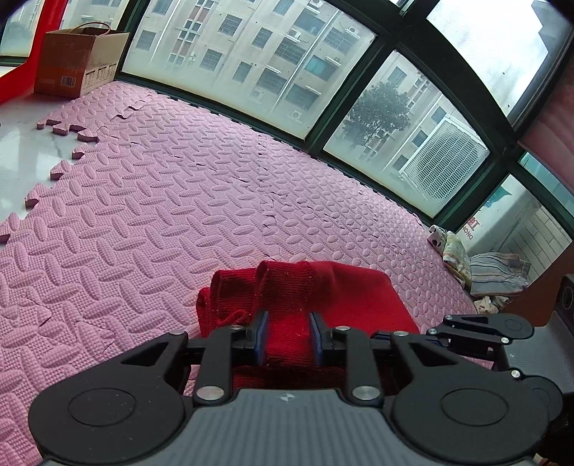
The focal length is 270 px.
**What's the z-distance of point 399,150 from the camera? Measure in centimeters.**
about 75.0 cm

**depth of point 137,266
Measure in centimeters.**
about 20.9 cm

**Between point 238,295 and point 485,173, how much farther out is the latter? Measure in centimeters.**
about 60.5 cm

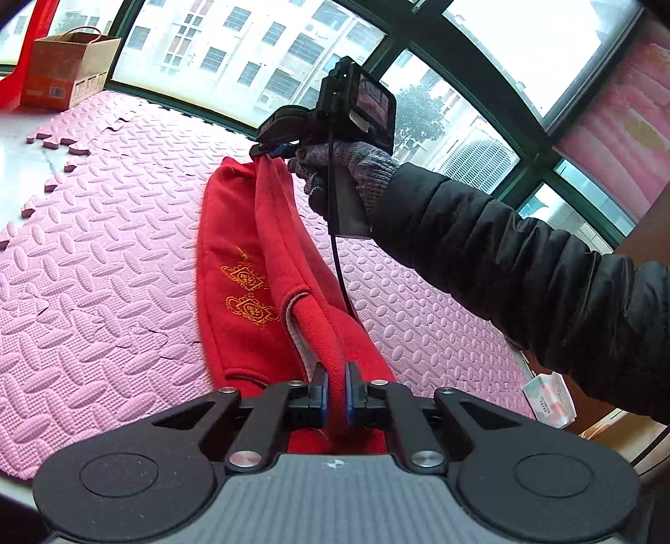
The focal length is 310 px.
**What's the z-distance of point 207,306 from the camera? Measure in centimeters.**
about 26.1 cm

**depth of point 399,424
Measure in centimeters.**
about 7.9 cm

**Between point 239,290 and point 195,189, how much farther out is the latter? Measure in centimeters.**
about 9.5 cm

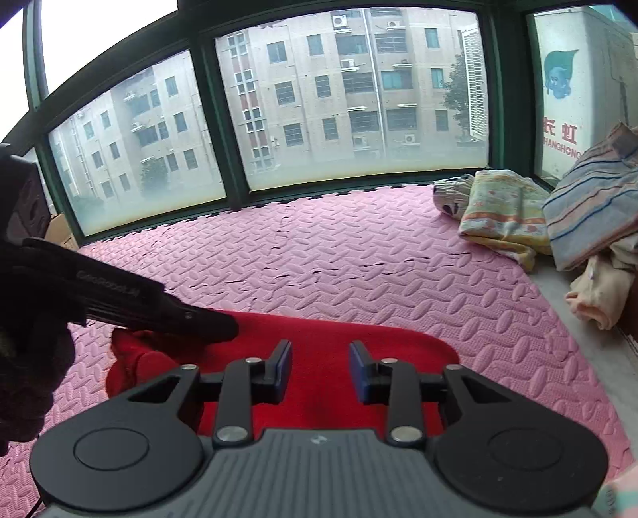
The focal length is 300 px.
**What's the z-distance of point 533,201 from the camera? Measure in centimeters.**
about 33.4 cm

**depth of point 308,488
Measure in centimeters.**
about 4.2 cm

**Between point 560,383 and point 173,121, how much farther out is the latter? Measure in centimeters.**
about 39.6 cm

